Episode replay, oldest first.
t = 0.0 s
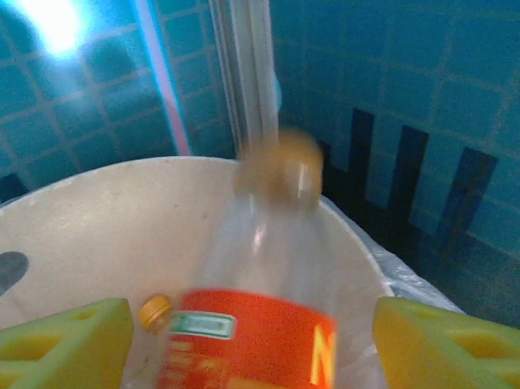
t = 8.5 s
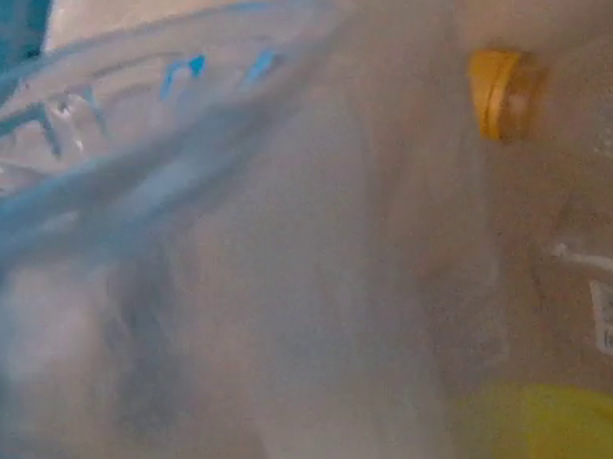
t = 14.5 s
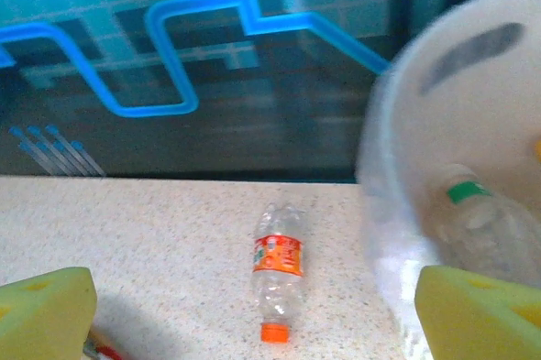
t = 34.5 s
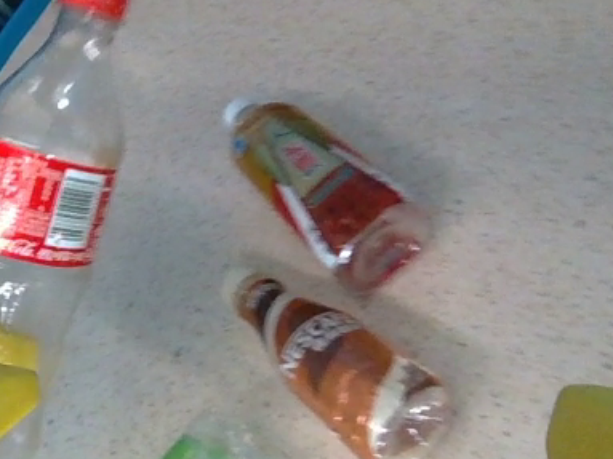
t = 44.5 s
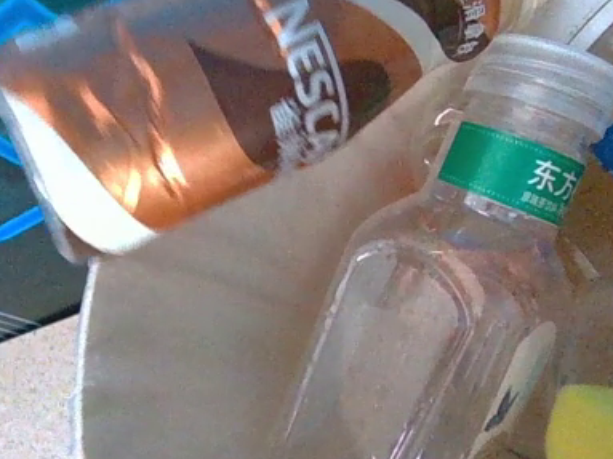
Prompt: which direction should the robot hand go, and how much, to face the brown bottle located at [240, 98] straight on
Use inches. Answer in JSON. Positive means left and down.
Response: {"left_in": -0.1, "down_in": -1.2}

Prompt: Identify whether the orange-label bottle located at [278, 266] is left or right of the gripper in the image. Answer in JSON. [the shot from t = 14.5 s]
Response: {"result": "right"}

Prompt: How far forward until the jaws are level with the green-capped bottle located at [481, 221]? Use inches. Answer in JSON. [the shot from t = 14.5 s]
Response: {"result_in": 7.2}

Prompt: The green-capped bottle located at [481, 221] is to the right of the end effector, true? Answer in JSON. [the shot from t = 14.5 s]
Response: {"result": true}

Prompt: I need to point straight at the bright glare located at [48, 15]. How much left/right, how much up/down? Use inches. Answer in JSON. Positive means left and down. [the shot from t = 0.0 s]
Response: {"left_in": 5.4, "down_in": -3.1}

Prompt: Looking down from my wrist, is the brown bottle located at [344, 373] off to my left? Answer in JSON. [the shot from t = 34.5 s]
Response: {"result": false}

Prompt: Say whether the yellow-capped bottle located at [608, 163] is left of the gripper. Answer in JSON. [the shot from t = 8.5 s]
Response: {"result": false}

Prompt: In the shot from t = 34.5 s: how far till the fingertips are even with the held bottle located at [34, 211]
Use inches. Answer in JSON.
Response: {"result_in": 6.3}

